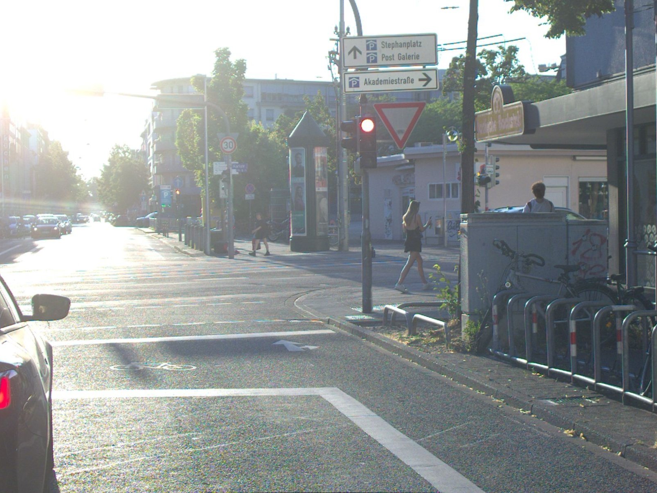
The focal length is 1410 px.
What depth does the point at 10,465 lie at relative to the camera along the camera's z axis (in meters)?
4.81

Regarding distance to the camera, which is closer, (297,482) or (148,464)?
(297,482)

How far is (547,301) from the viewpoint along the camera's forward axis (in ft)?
43.8

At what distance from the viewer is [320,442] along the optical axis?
9.92 meters

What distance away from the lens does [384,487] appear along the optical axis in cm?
816

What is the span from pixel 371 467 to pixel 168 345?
8566 millimetres

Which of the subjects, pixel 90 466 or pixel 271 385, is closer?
pixel 90 466

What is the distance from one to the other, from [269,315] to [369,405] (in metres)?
10.9

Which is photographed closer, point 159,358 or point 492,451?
point 492,451

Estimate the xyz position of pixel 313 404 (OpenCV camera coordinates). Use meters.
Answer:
(-0.13, 1.32, 11.85)

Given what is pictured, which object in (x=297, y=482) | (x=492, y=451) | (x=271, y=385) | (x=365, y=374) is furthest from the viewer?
(x=365, y=374)

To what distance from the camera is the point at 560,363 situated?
46.7ft

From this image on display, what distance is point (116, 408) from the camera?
37.5 ft

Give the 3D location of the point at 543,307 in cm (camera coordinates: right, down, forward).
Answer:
(232, 66, 1523)

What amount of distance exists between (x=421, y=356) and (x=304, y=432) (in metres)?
5.37

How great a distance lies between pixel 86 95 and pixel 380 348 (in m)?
32.3

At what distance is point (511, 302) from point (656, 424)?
491 cm

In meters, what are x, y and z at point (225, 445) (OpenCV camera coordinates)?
(-0.71, 1.35, 9.63)

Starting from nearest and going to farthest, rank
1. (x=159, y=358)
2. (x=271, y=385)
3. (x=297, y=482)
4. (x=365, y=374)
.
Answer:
(x=297, y=482) → (x=271, y=385) → (x=365, y=374) → (x=159, y=358)

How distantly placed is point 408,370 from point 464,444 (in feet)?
16.0

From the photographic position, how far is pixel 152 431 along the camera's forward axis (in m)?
10.2

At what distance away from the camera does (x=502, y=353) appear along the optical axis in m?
14.6

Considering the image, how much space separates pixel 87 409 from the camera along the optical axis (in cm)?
1135
